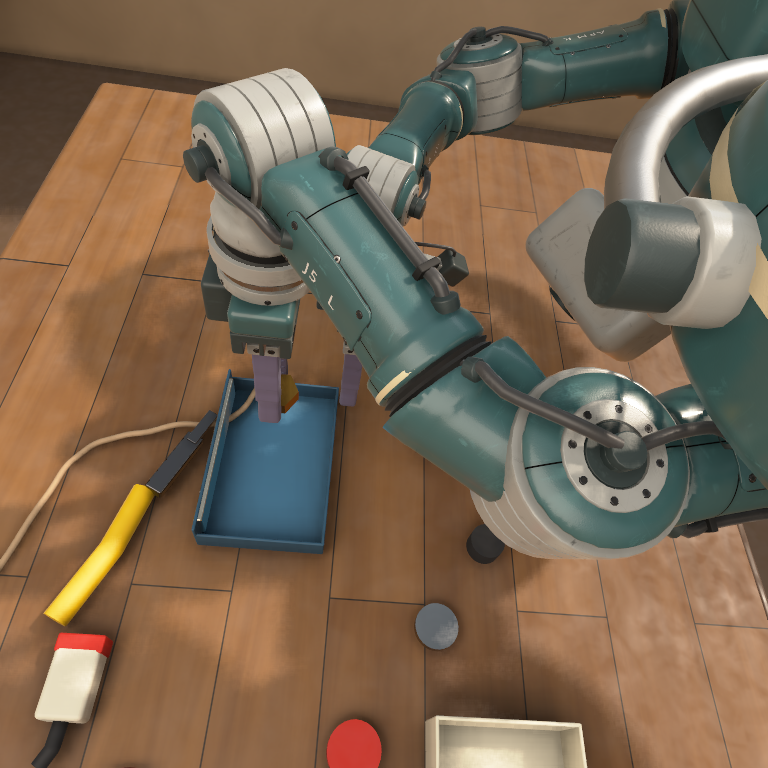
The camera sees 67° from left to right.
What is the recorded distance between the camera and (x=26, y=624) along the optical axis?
0.50m

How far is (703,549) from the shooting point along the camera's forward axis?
619 mm

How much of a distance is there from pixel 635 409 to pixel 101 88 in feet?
3.36

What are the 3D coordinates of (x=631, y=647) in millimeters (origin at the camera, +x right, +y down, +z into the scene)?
(235, 250, 552)

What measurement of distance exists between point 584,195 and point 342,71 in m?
2.15

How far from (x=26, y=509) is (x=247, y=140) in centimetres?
46.2

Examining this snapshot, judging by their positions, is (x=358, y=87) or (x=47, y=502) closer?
(x=47, y=502)

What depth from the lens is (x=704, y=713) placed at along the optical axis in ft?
1.73

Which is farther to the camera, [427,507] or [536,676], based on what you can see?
[427,507]

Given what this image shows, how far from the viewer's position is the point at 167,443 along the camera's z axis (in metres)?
0.61

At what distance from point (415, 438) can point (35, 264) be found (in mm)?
667

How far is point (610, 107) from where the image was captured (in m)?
2.41

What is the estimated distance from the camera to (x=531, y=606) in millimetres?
562

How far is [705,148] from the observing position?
412mm

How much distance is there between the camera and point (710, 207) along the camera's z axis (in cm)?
17.0

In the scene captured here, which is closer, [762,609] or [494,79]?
[494,79]

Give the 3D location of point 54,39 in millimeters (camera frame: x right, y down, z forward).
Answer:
(-1282, -1341, 2261)

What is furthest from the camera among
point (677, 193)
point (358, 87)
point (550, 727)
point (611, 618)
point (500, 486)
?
point (358, 87)

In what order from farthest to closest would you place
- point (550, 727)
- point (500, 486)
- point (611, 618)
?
point (611, 618)
point (550, 727)
point (500, 486)

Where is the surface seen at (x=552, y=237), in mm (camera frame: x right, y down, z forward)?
(147, -128, 508)

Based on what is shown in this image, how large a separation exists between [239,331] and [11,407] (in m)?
0.40

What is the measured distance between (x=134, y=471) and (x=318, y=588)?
221 millimetres

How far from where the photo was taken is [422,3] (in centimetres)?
211.2
